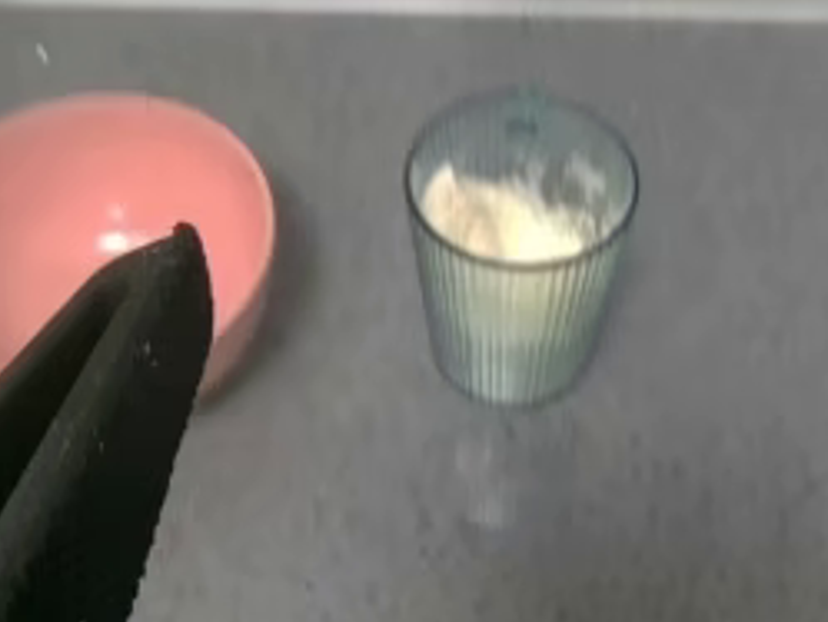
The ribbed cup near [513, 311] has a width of 7.1 centimeters.
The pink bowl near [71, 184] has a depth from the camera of 45.7 centimeters.
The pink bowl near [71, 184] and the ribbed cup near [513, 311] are 20.7 centimeters apart.
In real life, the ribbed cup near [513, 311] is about 12.4 centimeters long.
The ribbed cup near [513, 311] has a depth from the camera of 38.8 centimeters.
